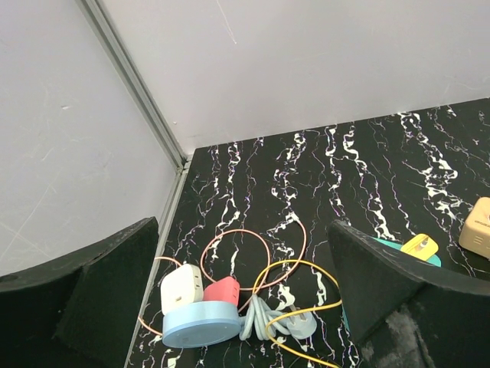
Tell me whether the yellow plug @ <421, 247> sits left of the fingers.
no
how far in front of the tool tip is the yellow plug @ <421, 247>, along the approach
~9.3cm
